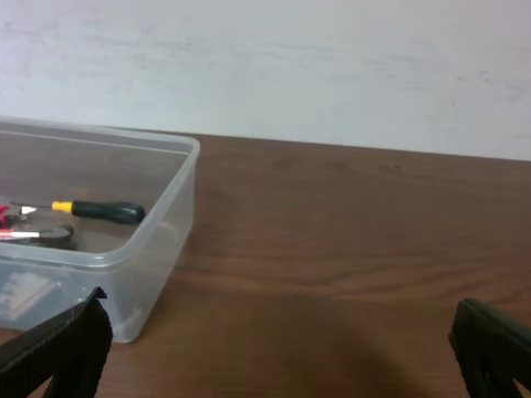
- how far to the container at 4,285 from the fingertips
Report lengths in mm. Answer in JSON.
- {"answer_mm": 225}
